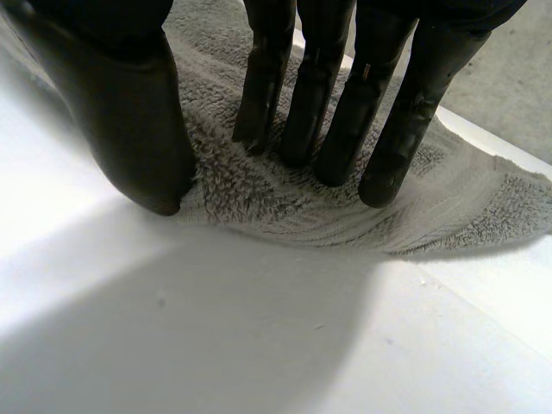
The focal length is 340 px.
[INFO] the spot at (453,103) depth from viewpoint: 597 mm
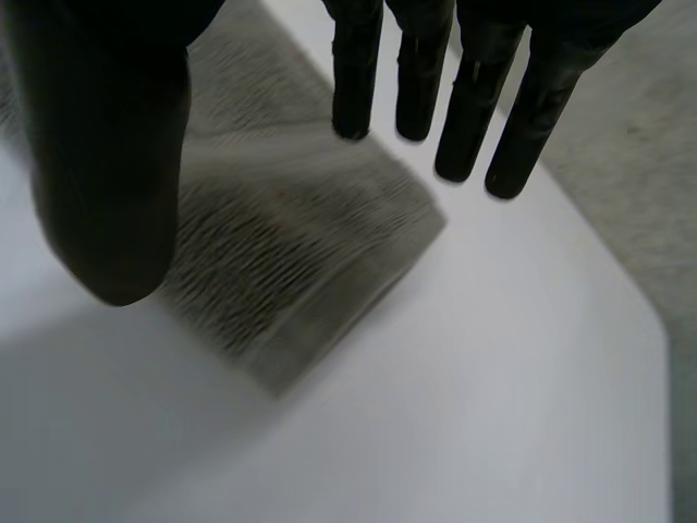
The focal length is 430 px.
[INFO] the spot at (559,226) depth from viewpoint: 507 mm
